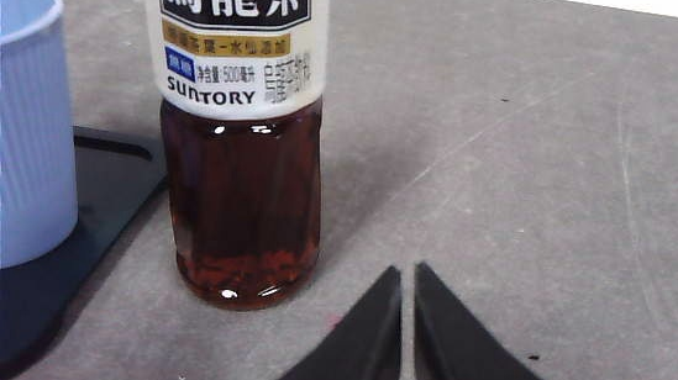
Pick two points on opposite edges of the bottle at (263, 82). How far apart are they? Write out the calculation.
Actual span ~ 5.8 cm
Endpoints: (156, 82), (324, 82)
Span in the image = 324 - 156 = 168 px
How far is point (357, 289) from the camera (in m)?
0.266
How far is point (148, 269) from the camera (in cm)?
25.8
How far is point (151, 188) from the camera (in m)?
0.295
